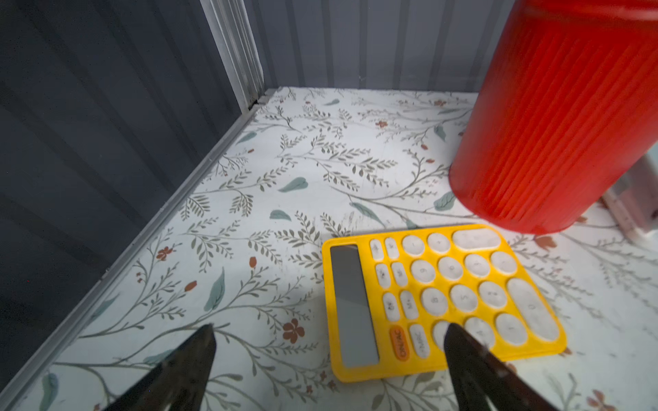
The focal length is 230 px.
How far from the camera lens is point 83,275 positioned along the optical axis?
0.782ft

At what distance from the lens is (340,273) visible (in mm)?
163

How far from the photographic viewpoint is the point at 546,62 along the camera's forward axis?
0.122 m

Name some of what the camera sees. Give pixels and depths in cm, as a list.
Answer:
- red pencil cup [556,117]: 13.1 cm

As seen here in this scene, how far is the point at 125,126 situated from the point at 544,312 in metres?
0.407

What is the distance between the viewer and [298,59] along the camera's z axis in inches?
15.74

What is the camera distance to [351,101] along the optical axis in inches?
13.69

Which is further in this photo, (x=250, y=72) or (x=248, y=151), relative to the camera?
(x=250, y=72)

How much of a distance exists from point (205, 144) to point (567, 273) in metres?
0.445

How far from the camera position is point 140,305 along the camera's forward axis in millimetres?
179

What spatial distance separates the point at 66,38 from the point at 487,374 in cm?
36.8

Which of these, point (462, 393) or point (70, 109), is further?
point (70, 109)

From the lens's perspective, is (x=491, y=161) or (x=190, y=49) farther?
(x=190, y=49)

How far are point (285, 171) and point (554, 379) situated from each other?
0.836ft

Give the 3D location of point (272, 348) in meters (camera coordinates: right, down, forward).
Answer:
(-0.037, 0.088, 0.153)

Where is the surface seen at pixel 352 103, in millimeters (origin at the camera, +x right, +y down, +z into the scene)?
(34, -141, 342)

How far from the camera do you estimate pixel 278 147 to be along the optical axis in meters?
0.292

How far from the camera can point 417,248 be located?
17.0 cm
